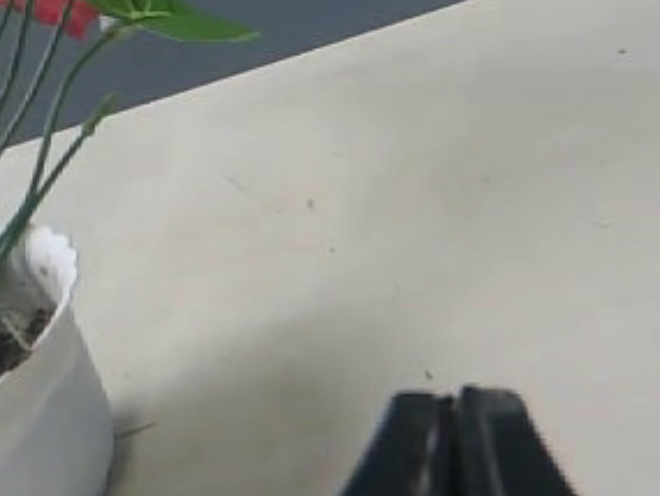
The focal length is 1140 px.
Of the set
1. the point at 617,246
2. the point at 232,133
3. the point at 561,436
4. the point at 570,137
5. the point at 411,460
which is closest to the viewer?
the point at 411,460

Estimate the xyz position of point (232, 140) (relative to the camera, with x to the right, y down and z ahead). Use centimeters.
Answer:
(-5.2, -5.8, 61.9)

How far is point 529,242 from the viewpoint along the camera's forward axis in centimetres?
45.5

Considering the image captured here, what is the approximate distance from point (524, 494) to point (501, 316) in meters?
0.336

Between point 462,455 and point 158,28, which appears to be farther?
point 158,28

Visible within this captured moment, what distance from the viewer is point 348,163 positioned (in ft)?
1.824

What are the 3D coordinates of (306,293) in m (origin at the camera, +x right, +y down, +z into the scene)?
(-0.009, 0.019, 0.482)

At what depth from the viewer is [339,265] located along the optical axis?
48.9 cm

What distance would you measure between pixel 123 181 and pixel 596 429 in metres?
0.337

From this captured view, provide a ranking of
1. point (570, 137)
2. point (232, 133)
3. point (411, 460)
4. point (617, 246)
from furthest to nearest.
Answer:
point (232, 133) > point (570, 137) > point (617, 246) > point (411, 460)

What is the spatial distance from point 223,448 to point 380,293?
8.8 cm

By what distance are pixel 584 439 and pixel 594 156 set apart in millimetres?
164

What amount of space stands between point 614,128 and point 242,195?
0.185 m

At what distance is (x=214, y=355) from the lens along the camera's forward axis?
471 mm

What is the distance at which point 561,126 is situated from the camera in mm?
515

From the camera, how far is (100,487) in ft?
1.392

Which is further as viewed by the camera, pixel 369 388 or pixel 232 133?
pixel 232 133

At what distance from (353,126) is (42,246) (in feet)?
0.685

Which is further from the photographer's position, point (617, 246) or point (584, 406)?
point (617, 246)

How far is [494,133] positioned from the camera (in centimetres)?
53.2

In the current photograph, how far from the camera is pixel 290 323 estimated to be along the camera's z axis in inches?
18.45

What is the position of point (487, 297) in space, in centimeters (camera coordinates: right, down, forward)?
(6.0, 1.9, 43.7)

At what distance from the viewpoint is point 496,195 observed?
48.9 centimetres
